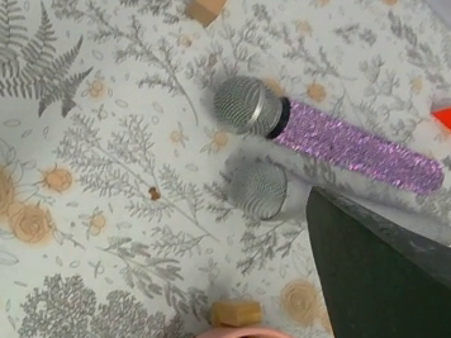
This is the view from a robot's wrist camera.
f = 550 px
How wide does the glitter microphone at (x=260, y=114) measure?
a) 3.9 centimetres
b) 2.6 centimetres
a
